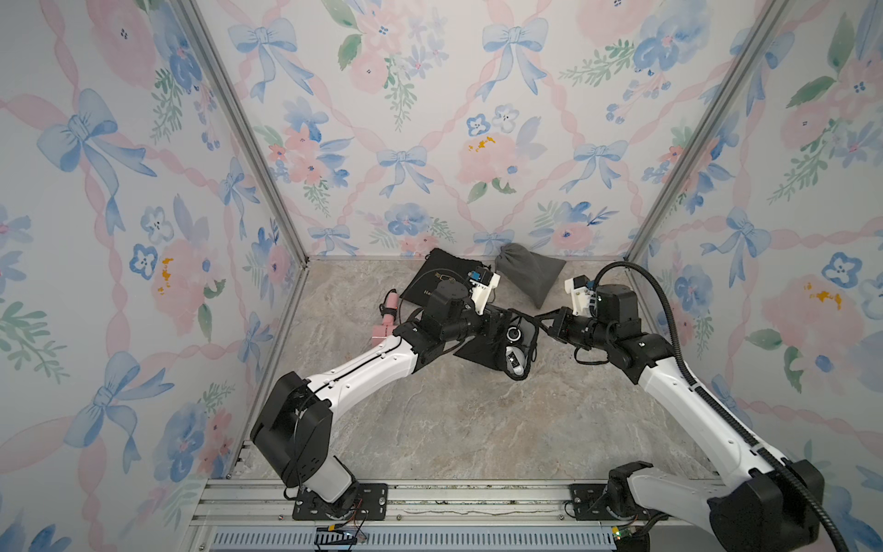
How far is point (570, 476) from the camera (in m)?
0.80
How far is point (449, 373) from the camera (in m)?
0.95
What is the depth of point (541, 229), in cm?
117.0
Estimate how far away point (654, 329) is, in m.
1.09
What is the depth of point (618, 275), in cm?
118.6
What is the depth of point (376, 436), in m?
0.85
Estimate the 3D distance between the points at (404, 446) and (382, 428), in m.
0.07
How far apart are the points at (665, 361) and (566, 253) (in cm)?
76.8
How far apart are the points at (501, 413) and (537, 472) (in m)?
0.15
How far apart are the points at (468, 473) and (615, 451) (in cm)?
36.1
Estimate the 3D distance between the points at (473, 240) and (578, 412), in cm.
64.0
